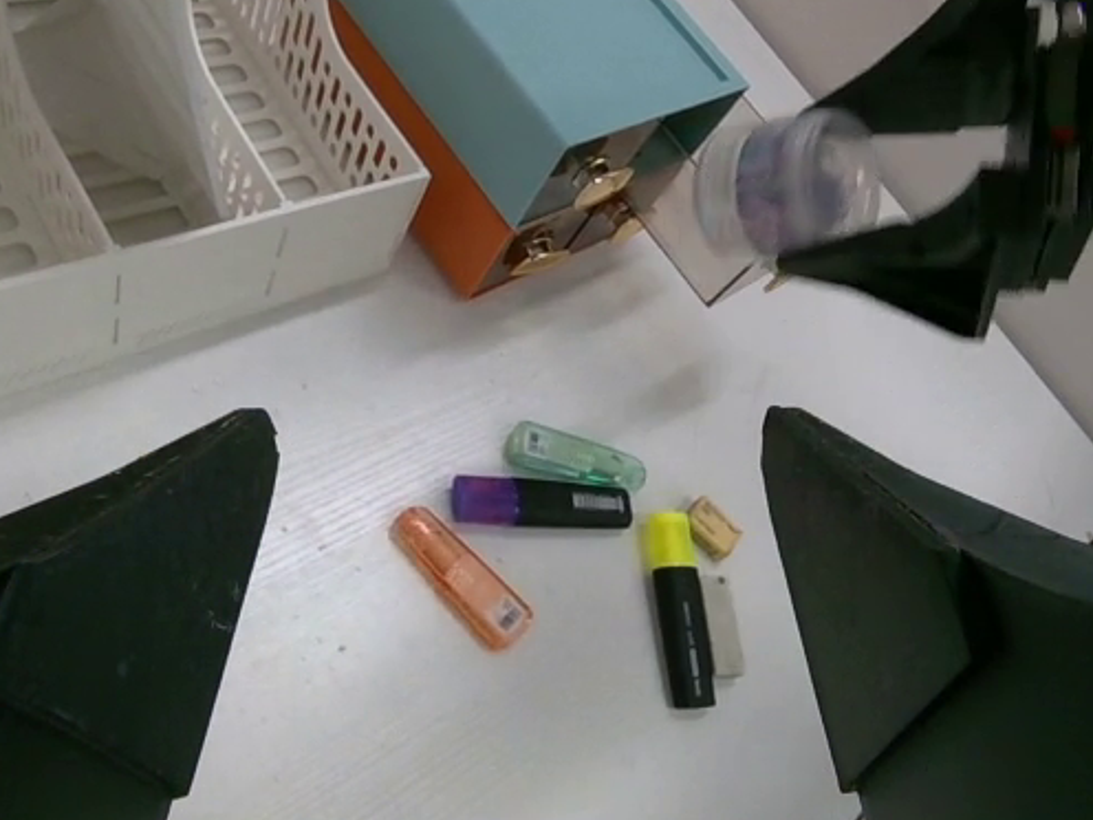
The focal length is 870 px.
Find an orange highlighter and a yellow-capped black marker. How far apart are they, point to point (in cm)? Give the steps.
Orange highlighter: pixel (468, 585), depth ~ 42.8 cm
Yellow-capped black marker: pixel (679, 607), depth ~ 46.7 cm
Offset in the image plane ~ 11.4 cm
Depth offset = 46.7 - 42.8 = 3.9 cm
Distance = sqrt(offset in the image plane**2 + depth offset**2) = sqrt(11.4**2 + 3.9**2) = 12.0 cm
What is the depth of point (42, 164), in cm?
39.3
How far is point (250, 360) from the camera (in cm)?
45.3
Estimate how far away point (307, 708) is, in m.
0.38
